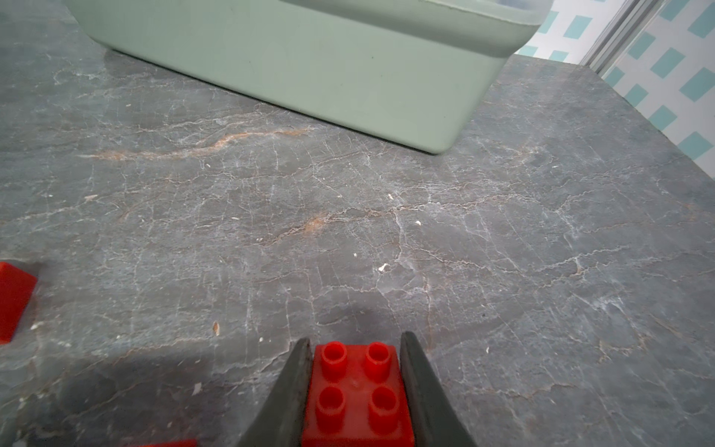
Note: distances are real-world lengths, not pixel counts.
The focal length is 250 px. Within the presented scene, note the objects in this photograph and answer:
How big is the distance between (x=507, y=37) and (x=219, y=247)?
21.2 centimetres

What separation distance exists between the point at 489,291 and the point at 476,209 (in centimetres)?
6.7

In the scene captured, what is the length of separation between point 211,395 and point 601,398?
0.20m

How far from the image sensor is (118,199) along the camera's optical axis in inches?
6.73

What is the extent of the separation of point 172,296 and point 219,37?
0.20 meters

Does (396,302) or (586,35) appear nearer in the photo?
(396,302)

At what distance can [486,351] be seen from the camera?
144 millimetres

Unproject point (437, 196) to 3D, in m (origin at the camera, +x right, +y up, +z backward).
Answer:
(0.072, 0.016, -0.210)

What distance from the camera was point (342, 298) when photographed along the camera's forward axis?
15.1cm

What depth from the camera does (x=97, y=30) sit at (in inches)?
10.22

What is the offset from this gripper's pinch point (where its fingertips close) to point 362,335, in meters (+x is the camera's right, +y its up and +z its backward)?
(0.005, -0.012, -0.045)

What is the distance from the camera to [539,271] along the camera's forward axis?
0.18 metres

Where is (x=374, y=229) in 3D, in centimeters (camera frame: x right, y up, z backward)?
(1.7, -0.8, -18.4)

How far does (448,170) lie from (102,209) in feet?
0.87

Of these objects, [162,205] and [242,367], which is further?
[162,205]

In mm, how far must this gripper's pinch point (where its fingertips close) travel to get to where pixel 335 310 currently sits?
52

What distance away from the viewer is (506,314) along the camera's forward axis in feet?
0.52

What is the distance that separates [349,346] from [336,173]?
144mm

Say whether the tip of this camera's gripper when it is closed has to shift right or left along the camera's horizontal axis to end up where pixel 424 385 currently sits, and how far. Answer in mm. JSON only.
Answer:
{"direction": "right", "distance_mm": 20}

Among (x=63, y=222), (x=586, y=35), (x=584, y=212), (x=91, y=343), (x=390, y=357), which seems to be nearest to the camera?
(x=390, y=357)

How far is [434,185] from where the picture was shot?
218mm

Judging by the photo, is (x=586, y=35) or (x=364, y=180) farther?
(x=586, y=35)

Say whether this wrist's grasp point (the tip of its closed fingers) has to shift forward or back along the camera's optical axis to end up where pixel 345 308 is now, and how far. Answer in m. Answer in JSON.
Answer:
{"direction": "forward", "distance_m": 0.053}

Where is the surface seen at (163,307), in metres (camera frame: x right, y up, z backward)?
(-0.103, -0.046, -0.136)

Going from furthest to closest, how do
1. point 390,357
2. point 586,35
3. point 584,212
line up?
point 586,35 → point 584,212 → point 390,357

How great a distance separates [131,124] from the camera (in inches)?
8.45

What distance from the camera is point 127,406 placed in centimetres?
11.2
